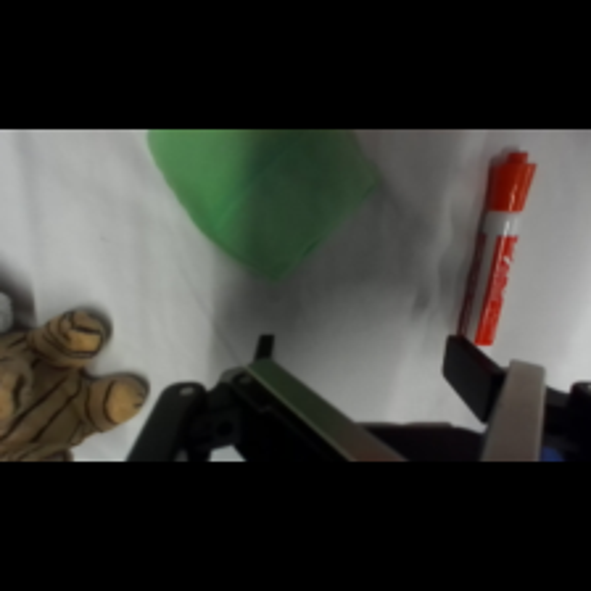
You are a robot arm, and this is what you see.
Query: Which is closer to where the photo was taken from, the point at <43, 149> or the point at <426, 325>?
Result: the point at <43, 149>
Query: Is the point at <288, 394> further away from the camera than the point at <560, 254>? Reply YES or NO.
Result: NO
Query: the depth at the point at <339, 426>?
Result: 0.080 meters
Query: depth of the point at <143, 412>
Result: 0.217 meters
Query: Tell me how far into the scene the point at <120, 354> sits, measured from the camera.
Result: 0.201 meters
